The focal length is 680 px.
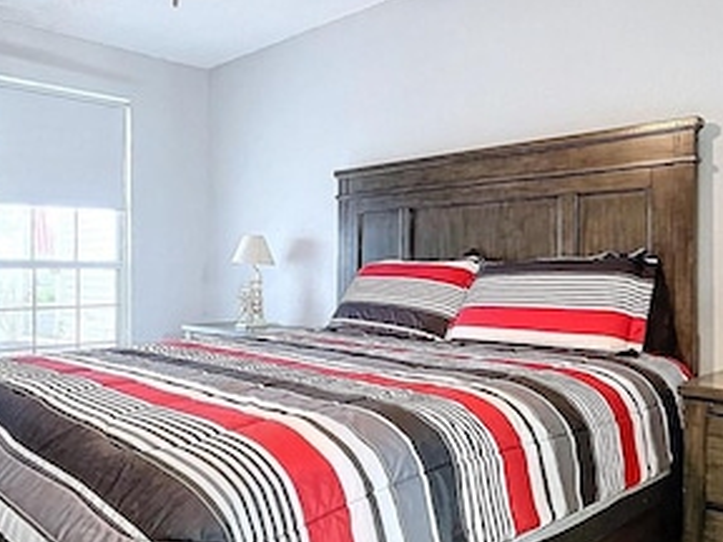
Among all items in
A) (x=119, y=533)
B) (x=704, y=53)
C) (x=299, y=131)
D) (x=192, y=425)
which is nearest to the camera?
(x=119, y=533)

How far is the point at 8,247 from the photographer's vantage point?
384 centimetres

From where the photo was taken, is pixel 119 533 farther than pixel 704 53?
No

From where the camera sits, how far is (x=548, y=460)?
175cm

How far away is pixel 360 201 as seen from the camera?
385 cm

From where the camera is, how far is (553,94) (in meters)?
3.21

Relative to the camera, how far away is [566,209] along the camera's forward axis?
3095 millimetres

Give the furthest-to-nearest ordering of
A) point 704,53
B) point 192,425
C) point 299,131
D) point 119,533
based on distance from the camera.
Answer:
point 299,131 → point 704,53 → point 192,425 → point 119,533

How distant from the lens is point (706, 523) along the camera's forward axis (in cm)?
226

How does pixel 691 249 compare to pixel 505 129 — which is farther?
pixel 505 129

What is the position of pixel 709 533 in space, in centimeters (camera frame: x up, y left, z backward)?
(-80, -103, -226)

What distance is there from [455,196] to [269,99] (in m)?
1.68

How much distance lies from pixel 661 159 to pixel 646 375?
920 millimetres

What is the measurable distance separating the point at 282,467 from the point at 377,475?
0.21 m

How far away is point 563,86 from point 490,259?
0.83 metres

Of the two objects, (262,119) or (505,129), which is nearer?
(505,129)

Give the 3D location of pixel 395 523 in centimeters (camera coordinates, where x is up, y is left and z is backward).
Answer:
(-48, -5, -132)

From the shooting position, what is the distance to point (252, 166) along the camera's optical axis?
4597 mm

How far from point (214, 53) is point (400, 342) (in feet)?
9.00

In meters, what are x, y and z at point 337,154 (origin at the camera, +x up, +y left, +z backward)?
(0.70, 0.17, -4.09)

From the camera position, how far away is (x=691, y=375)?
2794mm

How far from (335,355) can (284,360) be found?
213 millimetres

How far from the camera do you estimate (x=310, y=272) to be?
4.23 metres
